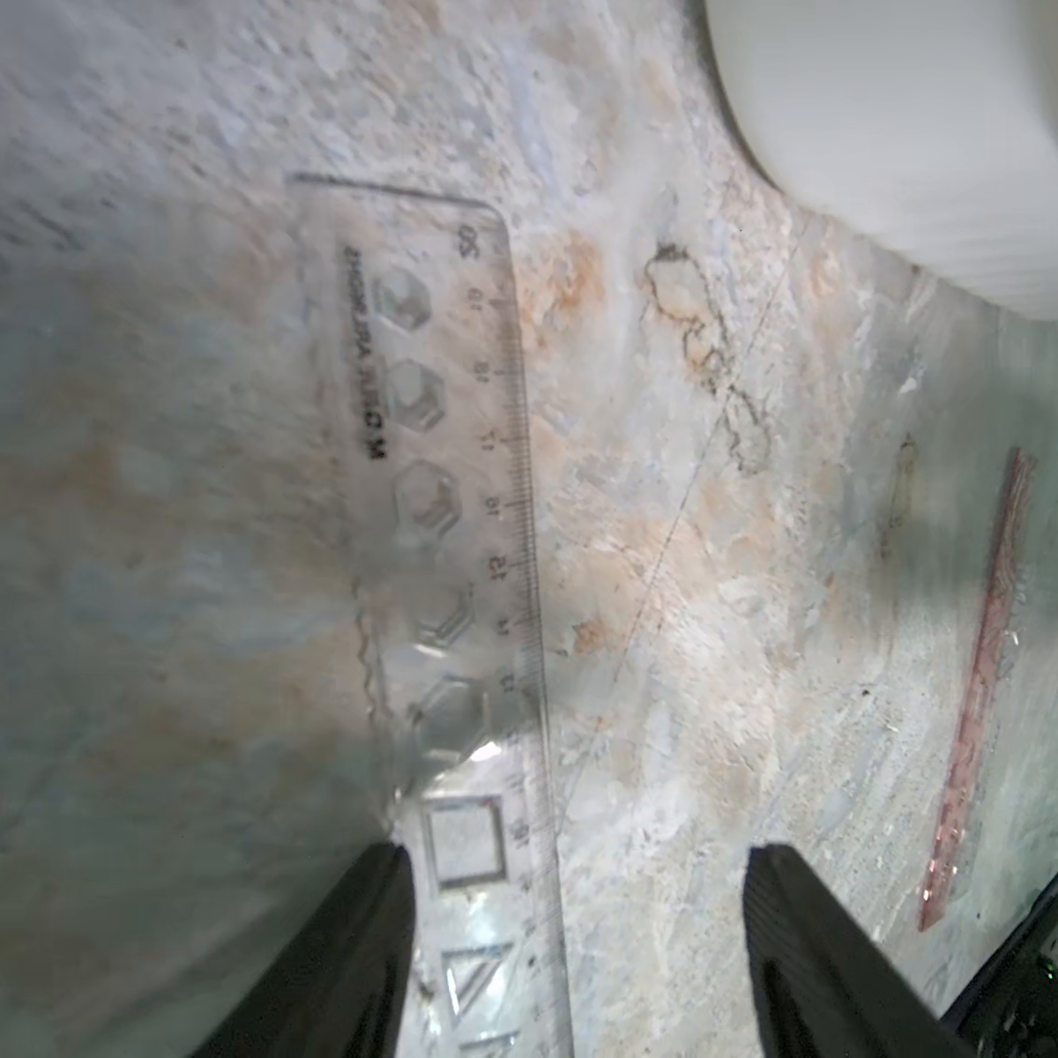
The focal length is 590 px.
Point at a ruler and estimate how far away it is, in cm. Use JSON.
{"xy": [404, 258], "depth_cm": 8.6}
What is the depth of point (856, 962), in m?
0.068
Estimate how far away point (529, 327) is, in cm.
10.1
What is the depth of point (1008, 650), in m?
0.292
